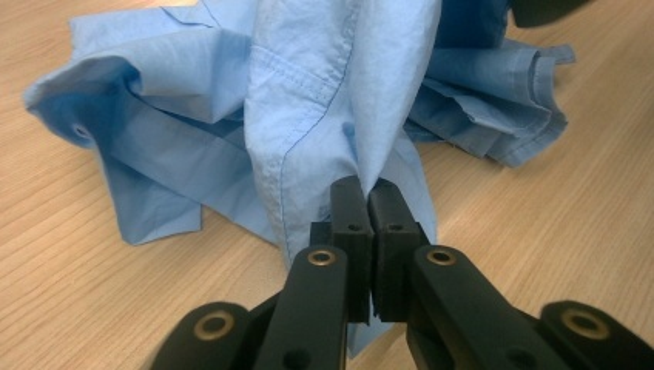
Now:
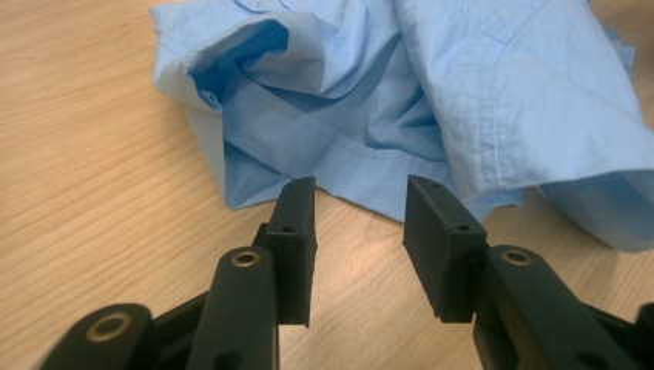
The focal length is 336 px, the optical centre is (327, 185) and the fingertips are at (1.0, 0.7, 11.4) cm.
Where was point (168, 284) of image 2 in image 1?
[82, 322]
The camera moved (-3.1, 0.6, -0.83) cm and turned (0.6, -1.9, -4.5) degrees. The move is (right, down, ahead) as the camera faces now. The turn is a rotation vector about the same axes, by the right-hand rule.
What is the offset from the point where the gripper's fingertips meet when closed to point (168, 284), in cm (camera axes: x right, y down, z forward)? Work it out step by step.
In image 1: (82, 322)
Lens distortion: small
With the camera's turn undone = (82, 322) rotated by (-0.6, 1.9, 4.5) degrees = (88, 304)
Shift in x = 88 - 168 = -80 px
Pixels from centre = 88 - 327 = -239 px
Depth = (focal length * move right - pixels from centre * move ahead) / shift = (336 * (-3.1) - (-239) * (-0.83)) / (-80) = (-1041.6 - 198.37) / (-80) = -1239.97 / (-80) = 15.5 cm
Right of the camera = (x - centre x) * depth / focal length = (168 - 327) * 15.5 / 336 = -7.3 cm
Down from the camera = (y - centre y) * depth / focal length = (284 - 185) * 15.5 / 336 = 4.6 cm
From the fingertips = (right, down, depth) - fingertips = (-7.3, 4.6, 15.5) - (1.0, 0.7, 11.4) = (-8.3, 3.9, 4.1) cm
Between the fingers? no
